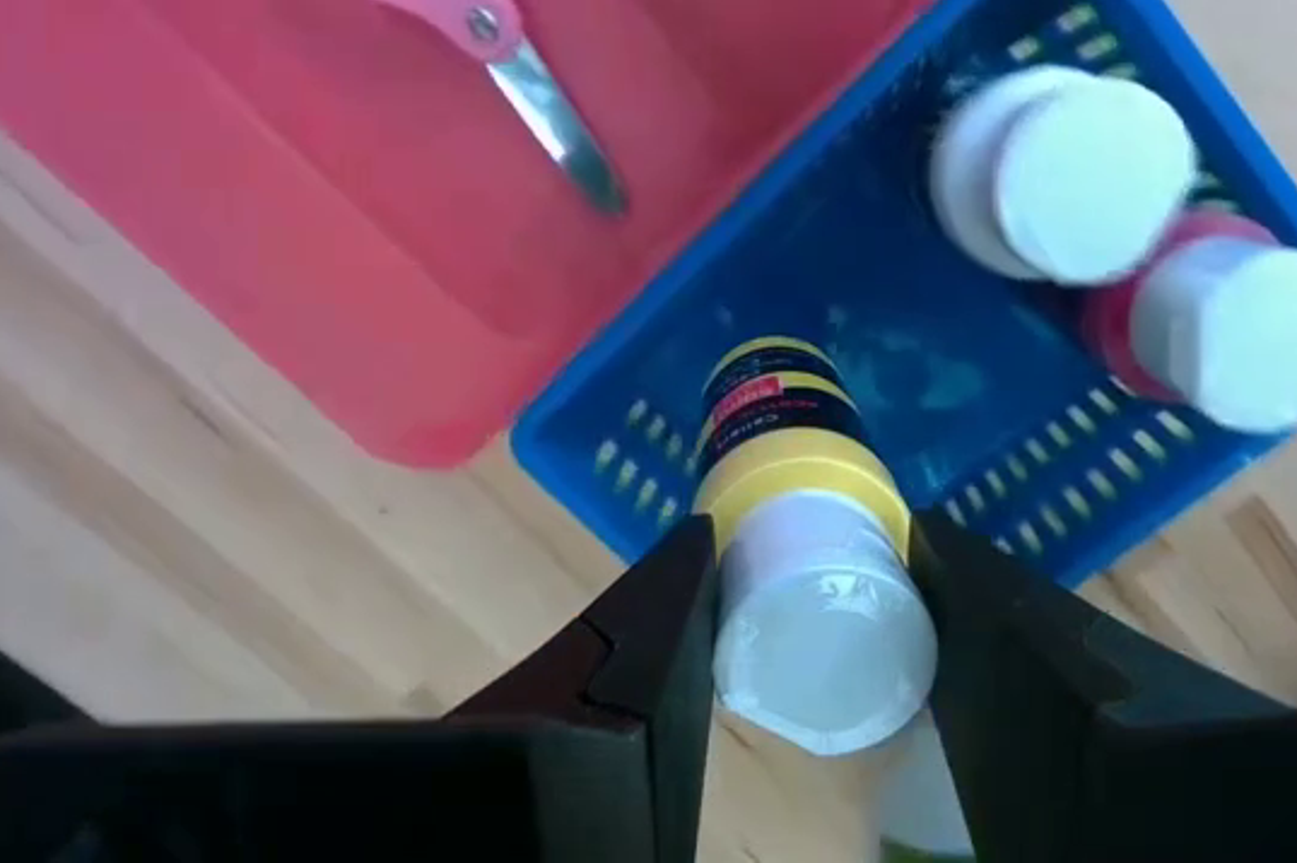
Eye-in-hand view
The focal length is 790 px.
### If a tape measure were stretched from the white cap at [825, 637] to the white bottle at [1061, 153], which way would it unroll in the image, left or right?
right

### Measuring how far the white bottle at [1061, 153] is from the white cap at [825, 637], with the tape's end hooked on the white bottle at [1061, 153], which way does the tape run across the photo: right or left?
left

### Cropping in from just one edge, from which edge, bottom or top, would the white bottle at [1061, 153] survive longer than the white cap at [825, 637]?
bottom

